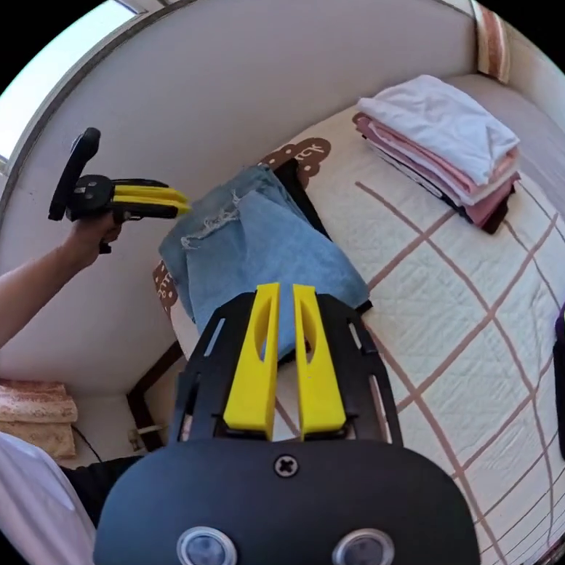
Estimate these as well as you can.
Out of the spot at pixel (x=155, y=307) and the spot at pixel (x=141, y=275), closest to the camera is the spot at pixel (x=141, y=275).
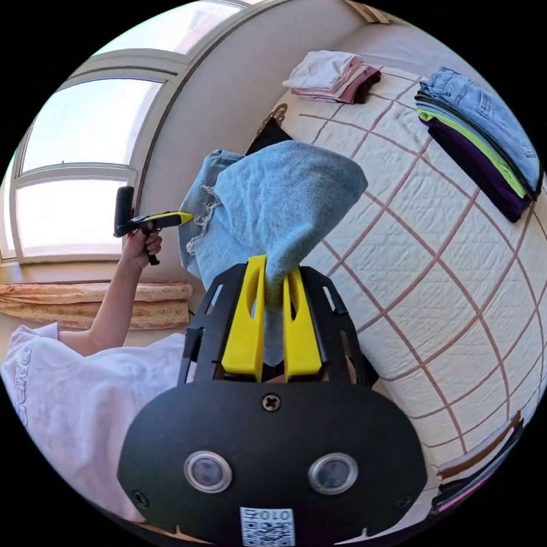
Out of the spot at pixel (x=375, y=315) and the spot at pixel (x=245, y=407), closest to the camera is the spot at pixel (x=245, y=407).
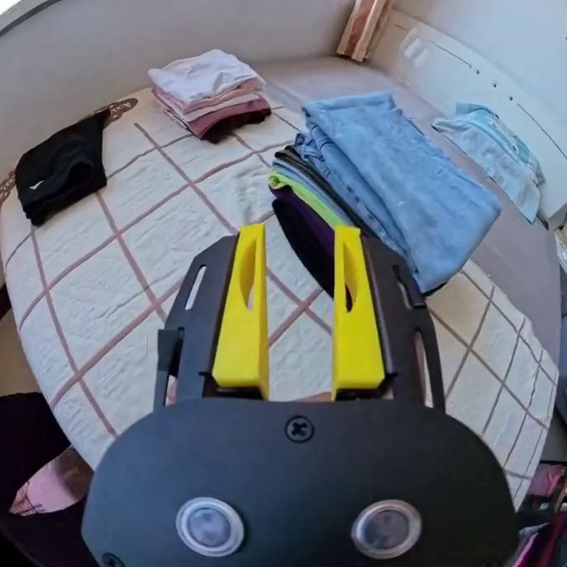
Out of the spot at pixel (x=485, y=137) and the spot at pixel (x=256, y=134), closest to the camera is the spot at pixel (x=256, y=134).
